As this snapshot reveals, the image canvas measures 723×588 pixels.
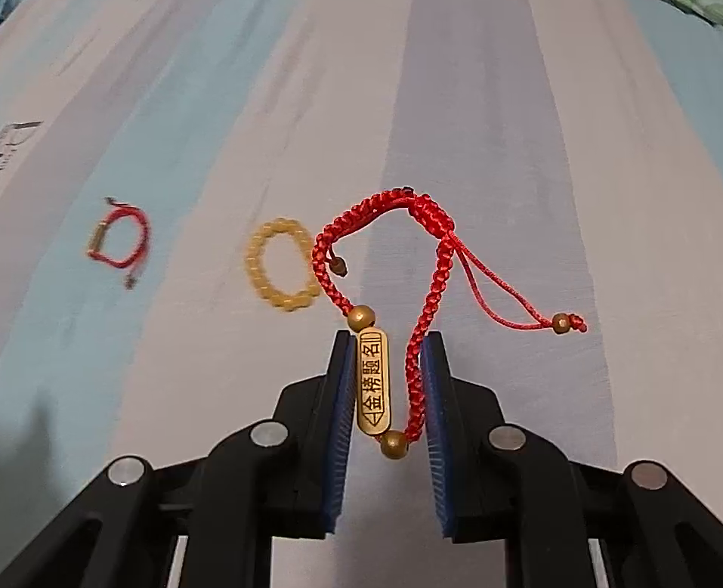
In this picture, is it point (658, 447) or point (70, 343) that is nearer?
point (658, 447)

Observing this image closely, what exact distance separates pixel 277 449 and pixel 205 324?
244mm

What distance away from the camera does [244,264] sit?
1.053 ft

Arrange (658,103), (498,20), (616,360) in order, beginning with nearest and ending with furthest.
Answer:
(616,360) < (658,103) < (498,20)

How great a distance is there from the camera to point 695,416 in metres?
0.220

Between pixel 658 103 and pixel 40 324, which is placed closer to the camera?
pixel 40 324

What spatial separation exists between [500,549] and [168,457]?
0.197 metres

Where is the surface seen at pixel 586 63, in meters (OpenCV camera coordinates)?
(0.227, -0.229, 0.390)

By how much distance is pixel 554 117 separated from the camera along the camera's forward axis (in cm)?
35.4

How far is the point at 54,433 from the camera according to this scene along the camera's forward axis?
27.3 cm

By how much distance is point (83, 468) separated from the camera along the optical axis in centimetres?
25.9

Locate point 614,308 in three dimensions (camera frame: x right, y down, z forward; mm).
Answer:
(158, 13, 263)

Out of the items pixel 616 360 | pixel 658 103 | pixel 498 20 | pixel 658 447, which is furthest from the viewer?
pixel 498 20

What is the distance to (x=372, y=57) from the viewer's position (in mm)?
433

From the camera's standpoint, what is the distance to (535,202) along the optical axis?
31.3 cm

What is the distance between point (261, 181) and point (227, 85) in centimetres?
16.2

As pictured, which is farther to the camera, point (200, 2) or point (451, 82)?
point (200, 2)

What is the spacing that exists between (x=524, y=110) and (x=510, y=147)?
5.2cm

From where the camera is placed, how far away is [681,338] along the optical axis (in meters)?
0.244

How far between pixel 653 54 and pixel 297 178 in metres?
0.411

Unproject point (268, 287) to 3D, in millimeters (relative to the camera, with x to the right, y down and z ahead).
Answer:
(-61, -4, 305)

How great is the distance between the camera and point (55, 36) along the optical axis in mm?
625

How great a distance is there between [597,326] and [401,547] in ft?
0.565
